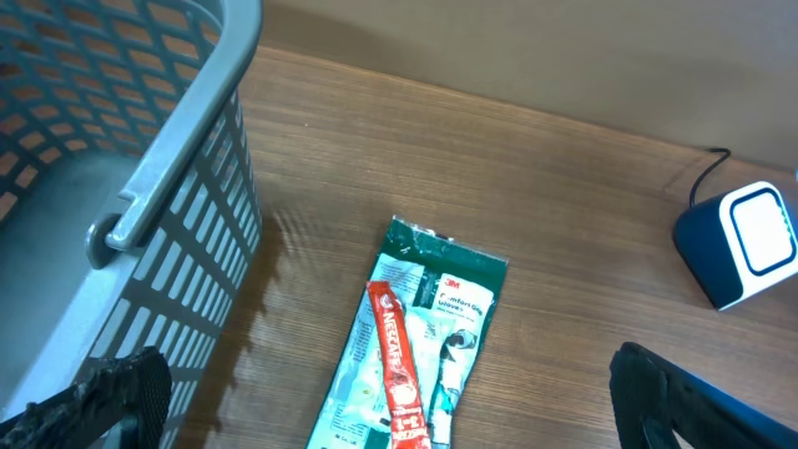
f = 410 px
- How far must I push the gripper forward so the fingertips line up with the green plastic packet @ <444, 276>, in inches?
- The green plastic packet @ <444, 276>: 11.6 inches.
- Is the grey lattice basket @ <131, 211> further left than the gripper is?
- yep
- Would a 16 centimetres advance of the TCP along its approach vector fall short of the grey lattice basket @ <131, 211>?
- nope
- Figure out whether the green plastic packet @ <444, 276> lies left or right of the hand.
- Right.
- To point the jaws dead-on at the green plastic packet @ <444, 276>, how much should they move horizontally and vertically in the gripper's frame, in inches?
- Move the gripper 1.8 inches to the right and 6.6 inches down.
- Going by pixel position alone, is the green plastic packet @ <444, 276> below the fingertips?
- Nope.
